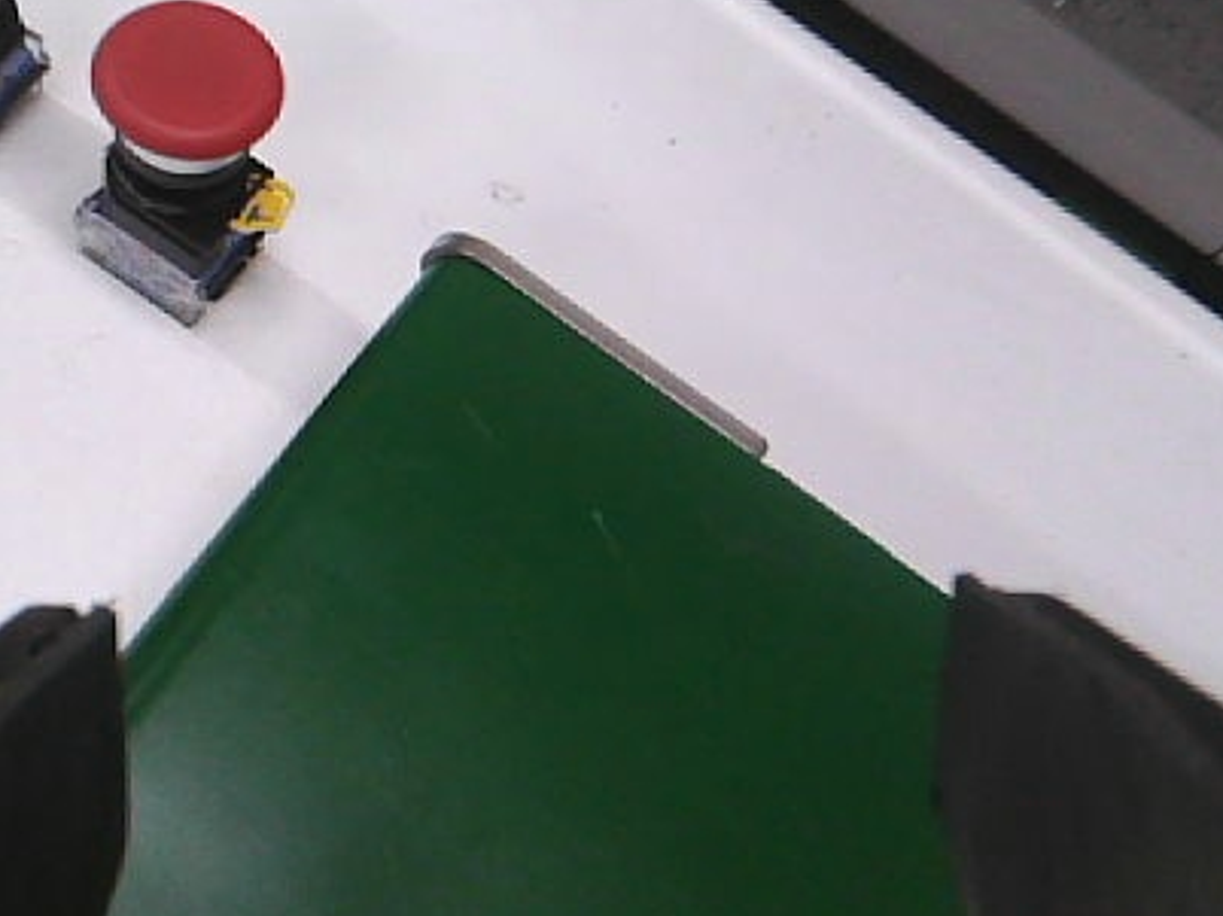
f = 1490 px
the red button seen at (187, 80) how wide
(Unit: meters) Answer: 0.037 m
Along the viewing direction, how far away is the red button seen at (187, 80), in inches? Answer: 11.8 in
